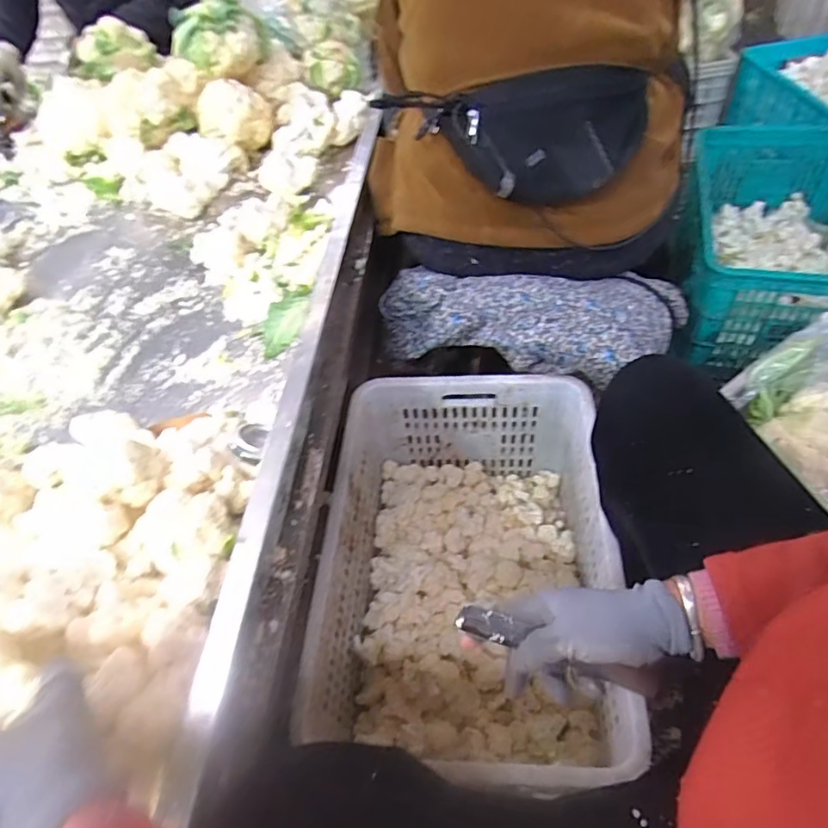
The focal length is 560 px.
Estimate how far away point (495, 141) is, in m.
0.624
